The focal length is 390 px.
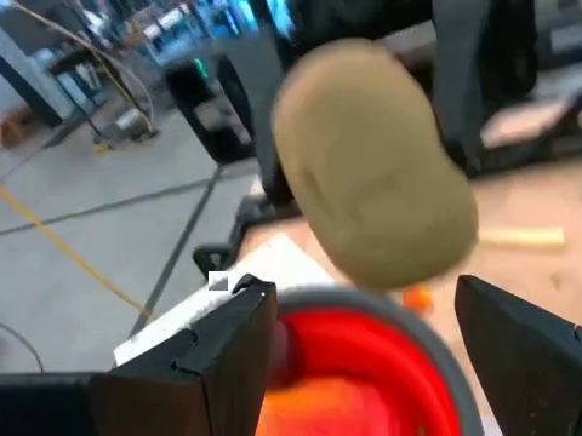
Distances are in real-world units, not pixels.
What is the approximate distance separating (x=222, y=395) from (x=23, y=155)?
6.478 m

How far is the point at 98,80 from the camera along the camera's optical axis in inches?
171.28

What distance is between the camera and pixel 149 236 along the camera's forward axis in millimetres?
2716

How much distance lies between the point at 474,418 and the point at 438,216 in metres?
0.125

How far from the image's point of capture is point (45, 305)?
8.347 feet

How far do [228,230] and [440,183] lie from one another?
2346mm

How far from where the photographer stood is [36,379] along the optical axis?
3.8 cm

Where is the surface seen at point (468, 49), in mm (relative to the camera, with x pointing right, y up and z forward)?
(49, 47, 103)

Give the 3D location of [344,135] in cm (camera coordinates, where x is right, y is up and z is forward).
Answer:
(1.3, 2.0, 9.6)

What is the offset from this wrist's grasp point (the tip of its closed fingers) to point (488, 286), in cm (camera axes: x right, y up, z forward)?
(2.8, 0.3, -1.5)

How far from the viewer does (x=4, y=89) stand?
5.425 m

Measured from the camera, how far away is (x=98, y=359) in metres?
1.983

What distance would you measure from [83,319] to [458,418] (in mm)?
2494

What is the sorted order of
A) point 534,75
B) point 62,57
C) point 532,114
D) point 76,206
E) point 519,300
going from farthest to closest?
point 62,57 → point 76,206 → point 532,114 → point 534,75 → point 519,300

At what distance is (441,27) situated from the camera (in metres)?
0.115

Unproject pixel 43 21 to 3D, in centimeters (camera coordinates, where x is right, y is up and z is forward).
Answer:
(-231.4, 185.2, 390.6)

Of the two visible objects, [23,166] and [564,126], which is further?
[23,166]

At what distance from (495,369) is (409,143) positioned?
0.055 meters

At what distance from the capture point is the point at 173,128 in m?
4.219

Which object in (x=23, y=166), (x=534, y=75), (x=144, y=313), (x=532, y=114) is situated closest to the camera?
(x=534, y=75)

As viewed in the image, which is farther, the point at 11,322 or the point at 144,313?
the point at 11,322

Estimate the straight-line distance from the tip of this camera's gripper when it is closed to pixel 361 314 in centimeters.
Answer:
15.2

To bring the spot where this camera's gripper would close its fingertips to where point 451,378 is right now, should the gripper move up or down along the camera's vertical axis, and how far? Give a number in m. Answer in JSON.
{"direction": "down", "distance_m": 0.059}

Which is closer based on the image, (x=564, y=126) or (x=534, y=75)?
(x=534, y=75)

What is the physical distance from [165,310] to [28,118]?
16.312 feet

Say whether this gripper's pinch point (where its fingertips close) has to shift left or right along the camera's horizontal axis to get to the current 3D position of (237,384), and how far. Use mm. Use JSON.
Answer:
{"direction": "left", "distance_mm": 31}

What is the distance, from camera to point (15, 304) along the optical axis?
8.864 ft
